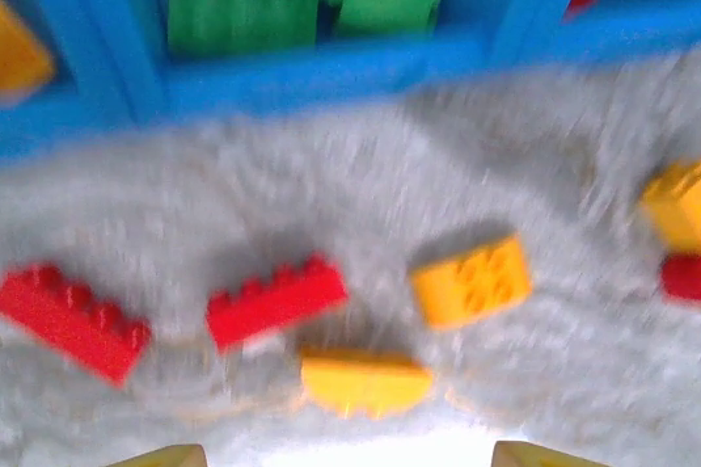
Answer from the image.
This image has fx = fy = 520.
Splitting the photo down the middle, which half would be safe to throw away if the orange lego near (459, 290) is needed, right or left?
Left.
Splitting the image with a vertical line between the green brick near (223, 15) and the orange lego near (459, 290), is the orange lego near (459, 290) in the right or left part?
Right.
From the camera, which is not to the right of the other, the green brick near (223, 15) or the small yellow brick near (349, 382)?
The green brick.
